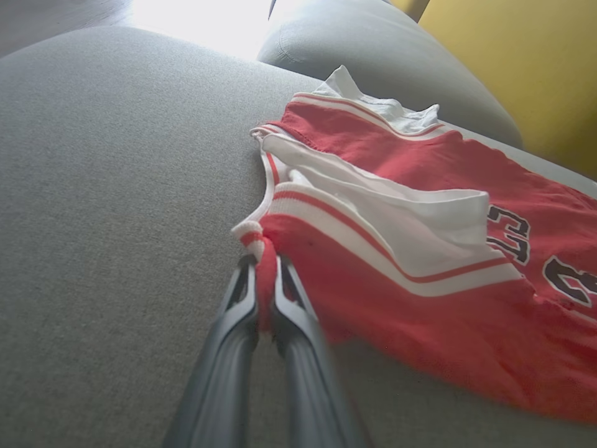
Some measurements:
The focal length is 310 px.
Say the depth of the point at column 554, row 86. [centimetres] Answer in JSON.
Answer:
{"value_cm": 65.5}
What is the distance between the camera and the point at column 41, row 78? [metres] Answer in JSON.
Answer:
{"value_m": 0.210}
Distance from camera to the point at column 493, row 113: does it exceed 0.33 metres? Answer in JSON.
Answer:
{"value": true}
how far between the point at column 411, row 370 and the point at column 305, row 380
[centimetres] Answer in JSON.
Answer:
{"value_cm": 10.2}
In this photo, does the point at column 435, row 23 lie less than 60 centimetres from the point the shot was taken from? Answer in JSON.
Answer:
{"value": false}
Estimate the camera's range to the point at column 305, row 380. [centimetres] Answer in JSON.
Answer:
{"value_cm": 6.3}
